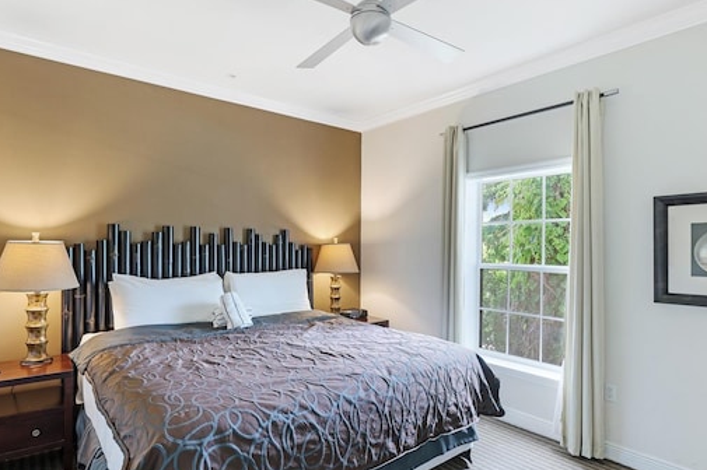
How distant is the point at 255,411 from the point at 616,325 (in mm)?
2448

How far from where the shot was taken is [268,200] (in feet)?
13.7

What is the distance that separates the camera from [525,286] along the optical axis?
3514mm

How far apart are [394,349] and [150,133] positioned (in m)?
2.61

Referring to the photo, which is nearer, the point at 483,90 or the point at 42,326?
the point at 42,326

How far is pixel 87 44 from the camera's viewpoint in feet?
9.97

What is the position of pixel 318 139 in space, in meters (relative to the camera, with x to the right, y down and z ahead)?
(-0.37, -1.01, 4.61)

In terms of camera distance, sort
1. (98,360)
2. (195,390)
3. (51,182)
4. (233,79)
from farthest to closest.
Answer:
(233,79) > (51,182) > (98,360) > (195,390)

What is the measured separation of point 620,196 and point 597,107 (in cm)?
62

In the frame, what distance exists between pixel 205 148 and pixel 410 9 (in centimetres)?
212

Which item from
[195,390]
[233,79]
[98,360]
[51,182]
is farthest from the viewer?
[233,79]

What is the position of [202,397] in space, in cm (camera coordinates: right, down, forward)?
(-61, 66, 172)

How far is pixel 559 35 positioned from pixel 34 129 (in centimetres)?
364

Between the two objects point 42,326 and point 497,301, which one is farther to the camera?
point 497,301

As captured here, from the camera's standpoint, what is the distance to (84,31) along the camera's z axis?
286 centimetres

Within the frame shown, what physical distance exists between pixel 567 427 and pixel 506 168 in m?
1.98

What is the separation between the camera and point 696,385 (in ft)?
8.20

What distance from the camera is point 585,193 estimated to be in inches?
116

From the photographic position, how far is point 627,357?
279cm

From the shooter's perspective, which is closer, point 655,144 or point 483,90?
point 655,144

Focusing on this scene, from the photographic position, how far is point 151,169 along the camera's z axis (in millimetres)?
3523

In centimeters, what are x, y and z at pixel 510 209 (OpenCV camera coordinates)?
(134, -22, 368)

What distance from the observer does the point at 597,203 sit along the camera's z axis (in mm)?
2897
